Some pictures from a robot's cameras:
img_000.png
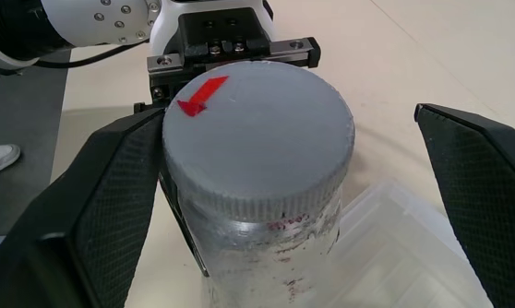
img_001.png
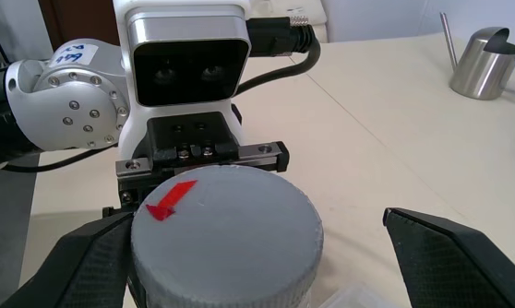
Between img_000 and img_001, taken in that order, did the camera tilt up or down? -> up
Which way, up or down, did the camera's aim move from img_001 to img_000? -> down
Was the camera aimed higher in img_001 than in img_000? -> yes
